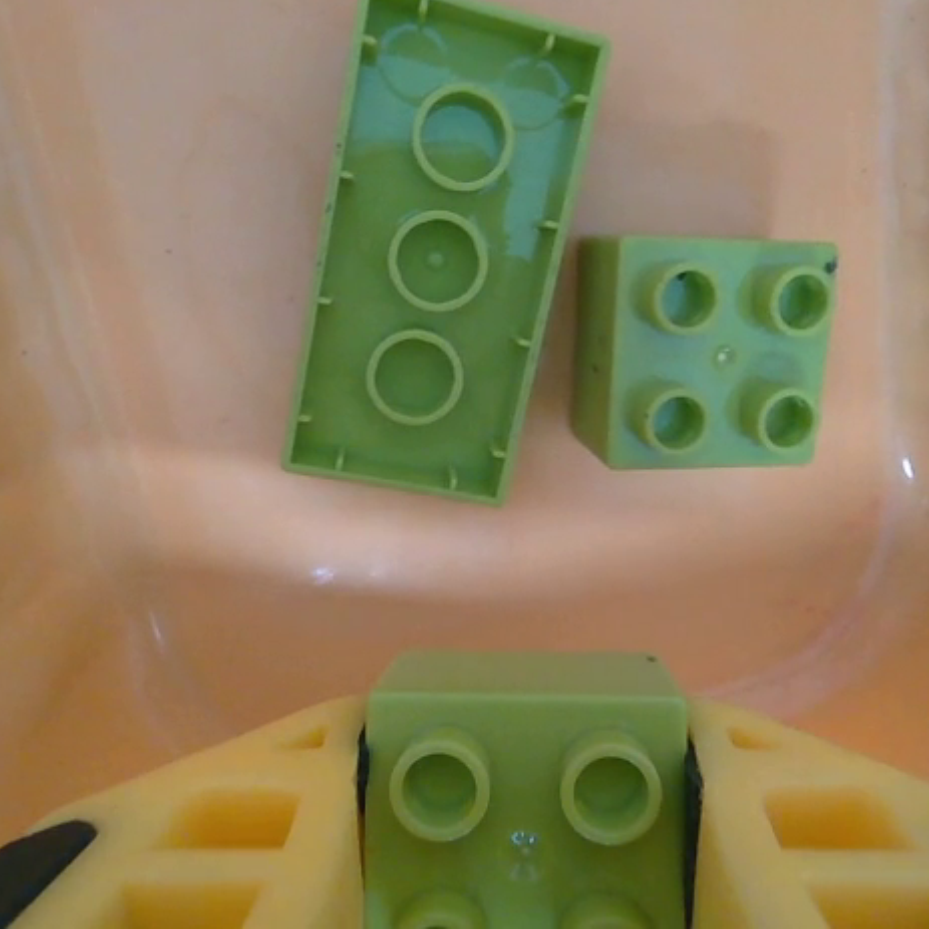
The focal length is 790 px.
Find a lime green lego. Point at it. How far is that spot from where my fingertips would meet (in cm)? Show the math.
Where the fingertips would meet: at (525, 741), depth: about 9.4 cm
Lime green lego: at (526, 769), depth: about 7.4 cm
Ahead = object depth - fingertip depth = 7.4 - 9.4 = -2.0 cm
Right of the fingertips: about 0.0 cm
Down from the fingertips: about -0.5 cm
Total distance = sqrt(ahead^2 + right^2 + down^2) = sqrt((-2.0)^2 + 0.0^2 + (-0.5)^2) = 2.1 cm
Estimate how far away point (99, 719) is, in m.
0.118
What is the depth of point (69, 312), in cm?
11.0
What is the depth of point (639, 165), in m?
0.118
